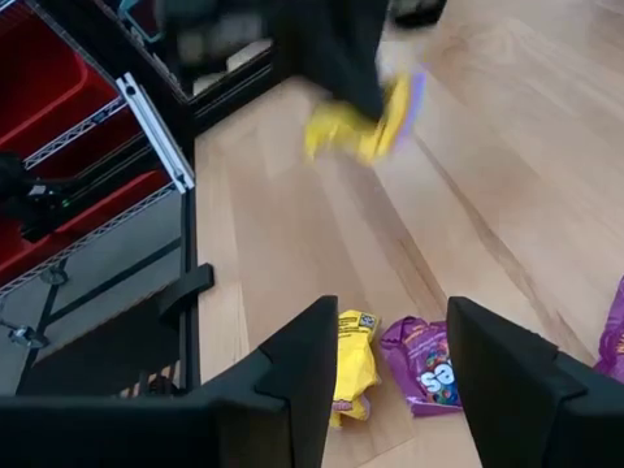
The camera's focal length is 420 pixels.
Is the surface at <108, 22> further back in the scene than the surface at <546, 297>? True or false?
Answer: true
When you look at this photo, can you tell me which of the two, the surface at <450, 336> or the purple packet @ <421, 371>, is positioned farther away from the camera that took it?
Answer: the purple packet @ <421, 371>
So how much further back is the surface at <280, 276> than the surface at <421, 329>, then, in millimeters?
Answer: 111 millimeters
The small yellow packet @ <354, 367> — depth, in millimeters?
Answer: 223 millimeters
